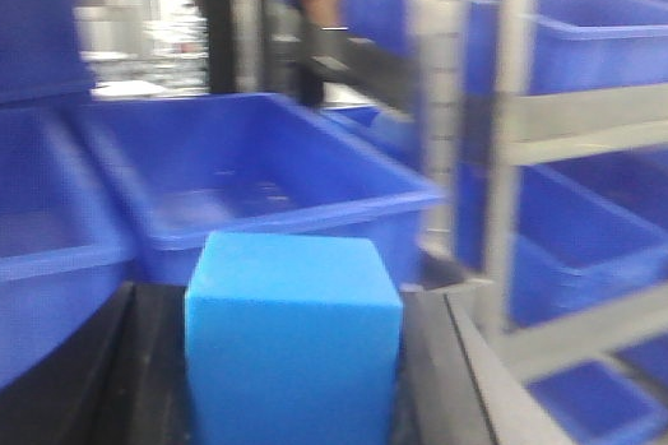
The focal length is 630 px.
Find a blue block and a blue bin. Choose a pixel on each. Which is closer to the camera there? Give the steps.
Blue block: pixel (295, 315), depth ≈ 9.6 cm
Blue bin: pixel (244, 162), depth ≈ 108.9 cm
Compare the depths: 9.6 < 108.9
Closer: blue block
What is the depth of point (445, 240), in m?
0.915
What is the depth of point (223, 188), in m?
1.079
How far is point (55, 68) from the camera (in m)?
0.924
